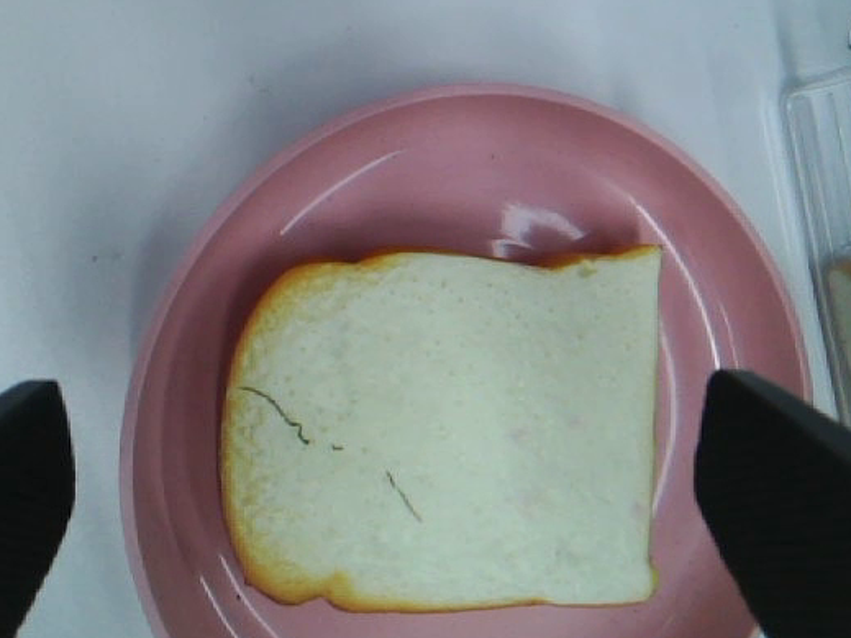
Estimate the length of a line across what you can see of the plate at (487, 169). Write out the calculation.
True span: about 20.8 cm
Edge pixels: (135, 367), (805, 367)
Span in pixels = 805 - 135 = 670 px
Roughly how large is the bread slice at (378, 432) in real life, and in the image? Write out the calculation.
True span: about 13.4 cm
Edge pixels: (222, 437), (653, 425)
Span in pixels = sqrt((653 - 222)^2 + (437 - 425)^2) = 431 px
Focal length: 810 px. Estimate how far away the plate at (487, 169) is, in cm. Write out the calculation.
Distance from the camera = focal length * true span / span in pixels = 810 * 20.8 / 670 = 25.1 cm
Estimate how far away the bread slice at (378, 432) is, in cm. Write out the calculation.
Distance from the camera = focal length * true span / span in pixels = 810 * 13.4 / 431 = 25.2 cm
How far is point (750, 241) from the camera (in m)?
0.260
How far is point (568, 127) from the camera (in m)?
0.254
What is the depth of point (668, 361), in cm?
27.6
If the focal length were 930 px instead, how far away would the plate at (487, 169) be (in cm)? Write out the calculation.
Distance from the camera = focal length * true span / span in pixels = 930 * 20.8 / 670 = 28.9 cm
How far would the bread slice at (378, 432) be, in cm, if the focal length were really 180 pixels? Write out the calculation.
Distance from the camera = focal length * true span / span in pixels = 180 * 13.4 / 431 = 5.6 cm
